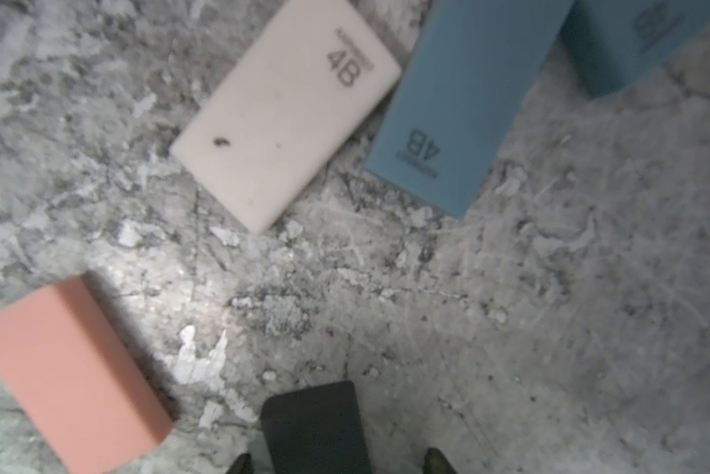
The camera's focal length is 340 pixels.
Operator: If the pink eraser @ (68, 373) is the target, which direction of camera turn would correct the aim, left or right?
A: right
B: left
Robot: B
Operator: From the camera's view, is the claim 'the blue eraser @ (459, 103) is not right of the pink eraser @ (68, 373)' mistaken?
A: no
B: yes
Robot: B
Operator: Going to the blue eraser @ (459, 103) after the white eraser @ (288, 103), would the gripper head left or right?
A: left
B: right
Robot: B
